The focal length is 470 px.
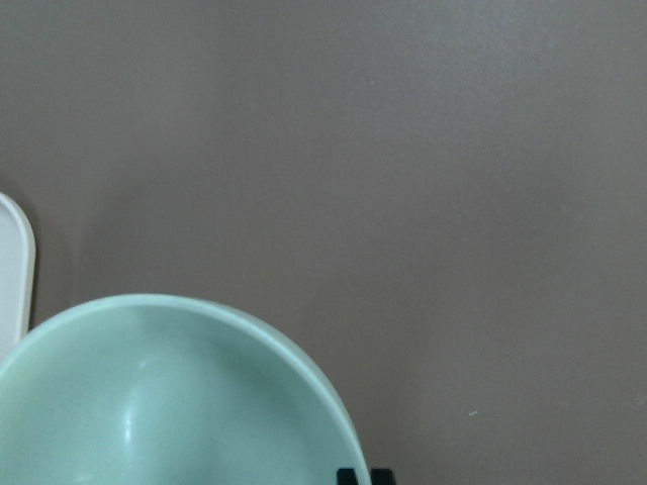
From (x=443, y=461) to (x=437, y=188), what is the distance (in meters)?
0.140

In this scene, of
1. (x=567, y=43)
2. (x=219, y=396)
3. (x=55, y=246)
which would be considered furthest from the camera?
(x=55, y=246)

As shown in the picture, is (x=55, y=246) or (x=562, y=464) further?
(x=55, y=246)

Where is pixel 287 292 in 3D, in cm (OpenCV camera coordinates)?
(-2.0, 2.7, 24.7)

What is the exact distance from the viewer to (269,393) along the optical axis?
19.7cm

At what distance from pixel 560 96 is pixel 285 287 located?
168mm

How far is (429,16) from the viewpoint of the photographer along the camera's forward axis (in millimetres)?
238

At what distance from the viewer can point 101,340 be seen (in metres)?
0.186

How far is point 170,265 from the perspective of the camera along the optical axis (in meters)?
0.254

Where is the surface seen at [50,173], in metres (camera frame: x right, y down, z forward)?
(-0.154, -0.038, 0.262)

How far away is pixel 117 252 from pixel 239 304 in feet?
0.243

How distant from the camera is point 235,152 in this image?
0.250 m

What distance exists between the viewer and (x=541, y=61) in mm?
232

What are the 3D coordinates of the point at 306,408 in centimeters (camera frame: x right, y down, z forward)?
(-0.8, 7.1, 19.9)

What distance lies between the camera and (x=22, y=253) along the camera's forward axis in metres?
0.261

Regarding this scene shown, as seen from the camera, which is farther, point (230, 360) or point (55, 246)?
point (55, 246)

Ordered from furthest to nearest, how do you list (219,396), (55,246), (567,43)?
(55,246) > (567,43) > (219,396)

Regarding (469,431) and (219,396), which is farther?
(469,431)

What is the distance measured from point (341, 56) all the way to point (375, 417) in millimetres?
189

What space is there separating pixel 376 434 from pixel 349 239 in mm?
102

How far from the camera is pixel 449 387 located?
0.238 meters

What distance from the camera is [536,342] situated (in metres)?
0.233

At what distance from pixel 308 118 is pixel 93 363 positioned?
15.3cm
